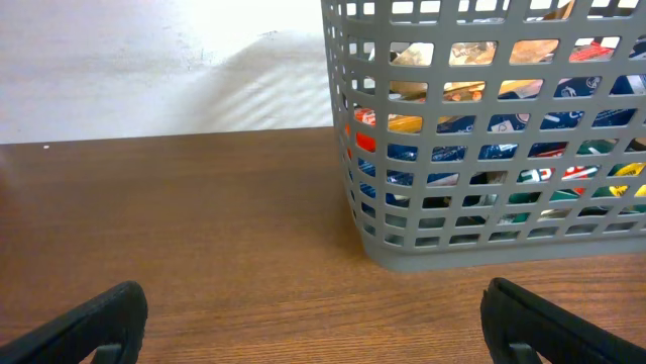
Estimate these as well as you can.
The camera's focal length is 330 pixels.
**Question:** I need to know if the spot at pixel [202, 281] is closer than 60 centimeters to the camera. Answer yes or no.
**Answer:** Yes.

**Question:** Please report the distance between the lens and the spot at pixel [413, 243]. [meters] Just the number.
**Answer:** 0.287

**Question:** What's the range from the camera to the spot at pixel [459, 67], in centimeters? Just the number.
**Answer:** 18.6

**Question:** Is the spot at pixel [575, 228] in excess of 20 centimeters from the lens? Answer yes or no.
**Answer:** Yes.

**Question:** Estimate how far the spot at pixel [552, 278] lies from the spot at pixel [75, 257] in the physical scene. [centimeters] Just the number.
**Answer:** 48.6

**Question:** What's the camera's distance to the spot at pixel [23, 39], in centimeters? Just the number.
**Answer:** 51.5

